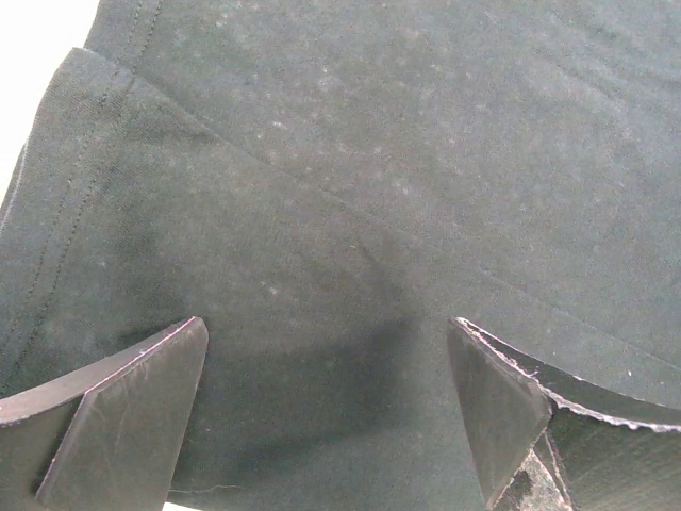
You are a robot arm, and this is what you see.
<question>Please identify which of the point at <87, 139> and the point at <555, 132> is nearest the camera.</question>
<answer>The closer one is the point at <87, 139>.</answer>
<question>Please identify which of the point at <188, 384> and the point at <428, 313> is nearest the camera.</question>
<answer>The closer one is the point at <188, 384>.</answer>
<question>Depth to the point at <289, 444>, please. In centimetres, please. No need to be exact.</question>
<answer>The depth is 16 centimetres.</answer>
<question>depth from camera for the point at <154, 253>
In centimetres, please. No need to be exact.</question>
<answer>Depth: 15 centimetres.</answer>
<question>If I'm looking through this camera, how far away is the point at <206, 483>, in centimetres? No need to be exact.</question>
<answer>It's 15 centimetres away.</answer>
